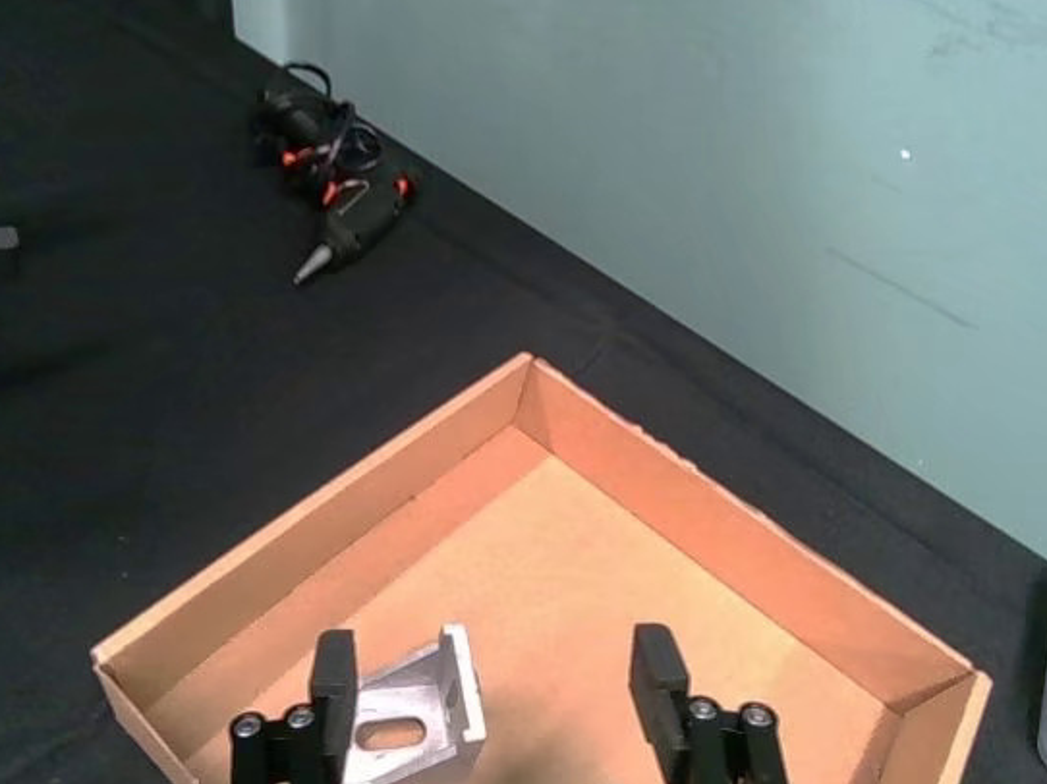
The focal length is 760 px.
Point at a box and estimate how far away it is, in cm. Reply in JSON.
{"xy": [526, 518], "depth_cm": 31.0}
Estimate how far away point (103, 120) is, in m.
0.474
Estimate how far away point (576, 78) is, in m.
0.714
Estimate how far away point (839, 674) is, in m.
0.284
